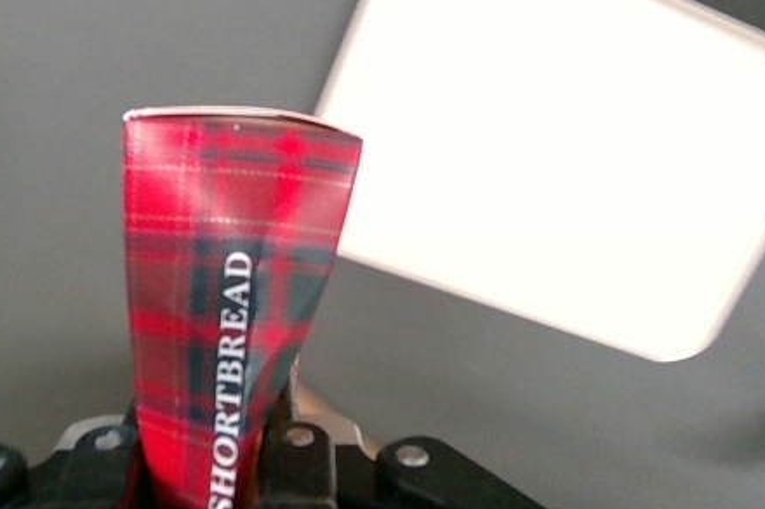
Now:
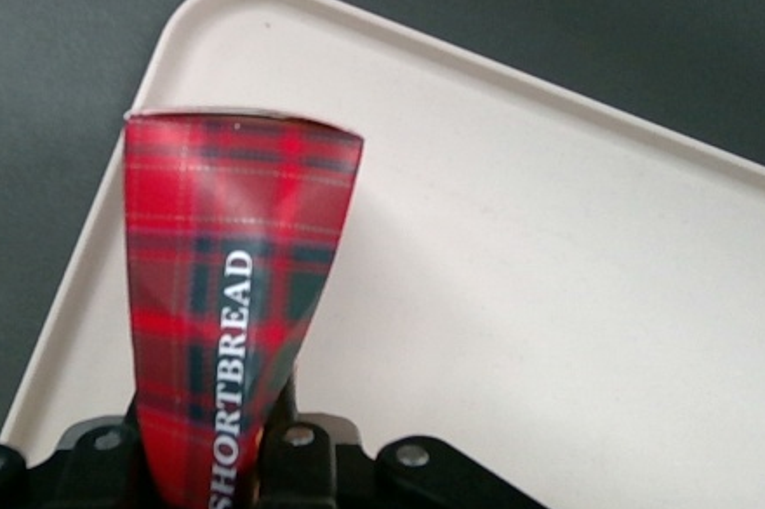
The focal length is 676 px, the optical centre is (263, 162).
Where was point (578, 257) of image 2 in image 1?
[584, 46]
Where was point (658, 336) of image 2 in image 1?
[616, 84]
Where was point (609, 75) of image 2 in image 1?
out of view
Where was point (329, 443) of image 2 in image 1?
on the gripper
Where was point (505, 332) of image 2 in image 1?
[544, 82]
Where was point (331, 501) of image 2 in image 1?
on the gripper
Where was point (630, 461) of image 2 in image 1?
[594, 141]
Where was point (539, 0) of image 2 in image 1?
out of view
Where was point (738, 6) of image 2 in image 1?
out of view
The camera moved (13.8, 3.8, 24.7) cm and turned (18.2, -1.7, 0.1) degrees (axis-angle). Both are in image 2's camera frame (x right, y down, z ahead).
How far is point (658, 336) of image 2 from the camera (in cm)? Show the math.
Same point in image 1: (616, 84)
Lens distortion: small
Corrected for the turn = (616, 84) rotated by (-18.2, 1.7, -0.1) degrees = (647, 301)
Parallax in y = 301 − 336 = -35 px
Pixels from centre = 301 − 162 = 139 px
Depth = (focal length × move down − pixels from centre × move ahead) / parallax = (676 × 3.8 − 139 × 24.7) / (-35) = (2568.8 − 3433.3) / (-35) = -864.5 / (-35) = 24.7 cm
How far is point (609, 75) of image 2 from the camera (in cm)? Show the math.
Same point in image 1: out of view, so can't triangulate
Depth ≈ 25.5 cm
